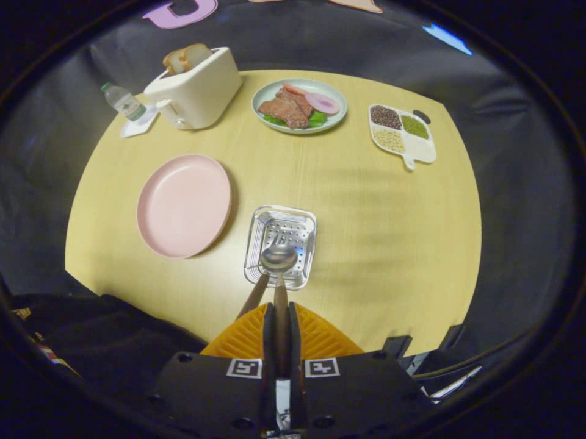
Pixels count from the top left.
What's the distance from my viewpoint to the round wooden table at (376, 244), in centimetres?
It's roughly 32.0 cm from the lens.

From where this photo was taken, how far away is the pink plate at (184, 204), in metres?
0.336 m from the camera.

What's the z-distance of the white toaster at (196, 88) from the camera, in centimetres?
25.0 cm, roughly.

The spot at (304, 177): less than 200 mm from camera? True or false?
false

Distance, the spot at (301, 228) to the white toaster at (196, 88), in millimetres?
approx 344 mm

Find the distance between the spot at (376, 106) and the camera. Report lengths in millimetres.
Roughly 362 mm.

